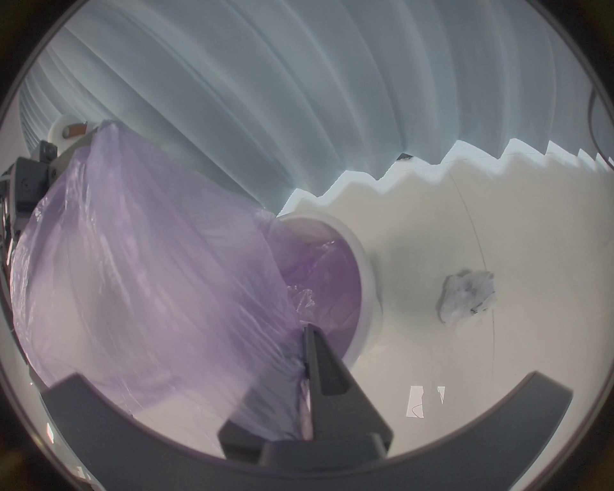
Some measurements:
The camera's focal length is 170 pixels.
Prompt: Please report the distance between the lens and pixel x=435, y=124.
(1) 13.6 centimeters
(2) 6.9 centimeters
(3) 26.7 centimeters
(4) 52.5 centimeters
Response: (3)

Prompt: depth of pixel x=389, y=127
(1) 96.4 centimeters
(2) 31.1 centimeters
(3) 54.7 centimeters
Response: (2)

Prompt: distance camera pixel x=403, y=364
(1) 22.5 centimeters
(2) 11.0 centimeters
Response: (1)

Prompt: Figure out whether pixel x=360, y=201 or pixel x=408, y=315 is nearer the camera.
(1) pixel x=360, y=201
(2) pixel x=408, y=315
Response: (2)

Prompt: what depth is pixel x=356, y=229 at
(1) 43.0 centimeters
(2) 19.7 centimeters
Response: (1)

